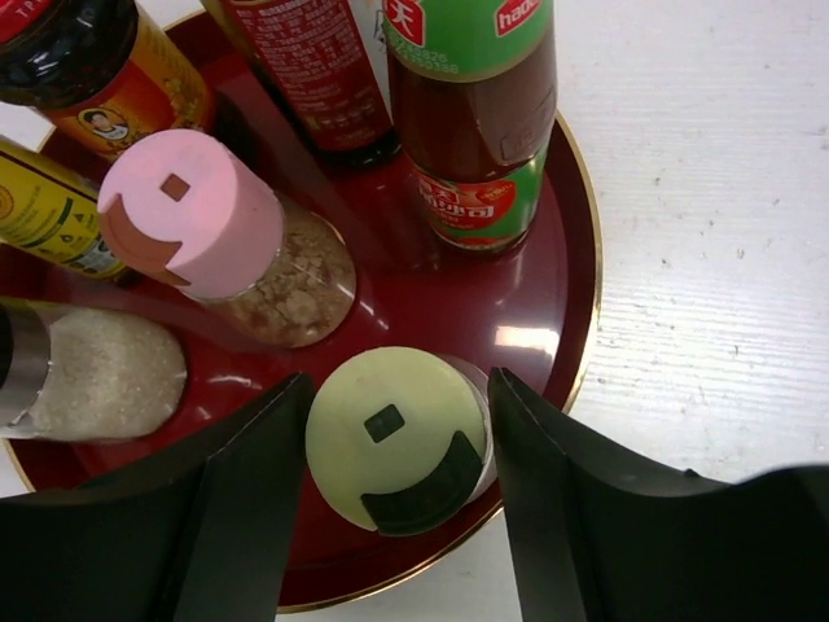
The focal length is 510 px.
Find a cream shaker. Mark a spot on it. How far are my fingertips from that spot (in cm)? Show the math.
Where the fingertips would meet: pixel (399, 381), depth ≈ 14.9 cm
Cream shaker: pixel (395, 434), depth ≈ 12.6 cm
Ahead = object depth - fingertip depth = 12.6 - 14.9 = -2.3 cm
Right of the fingertips ≈ 0.0 cm
Down from the fingertips ≈ 1.0 cm
Total distance = √(ahead² + right² + down²) = √((-2.3)² + 0.0² + 1.0²) = 2.5 cm
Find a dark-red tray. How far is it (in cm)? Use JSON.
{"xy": [428, 292], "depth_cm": 24.5}
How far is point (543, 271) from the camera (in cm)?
23.7
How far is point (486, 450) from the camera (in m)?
0.128
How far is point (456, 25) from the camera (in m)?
0.109
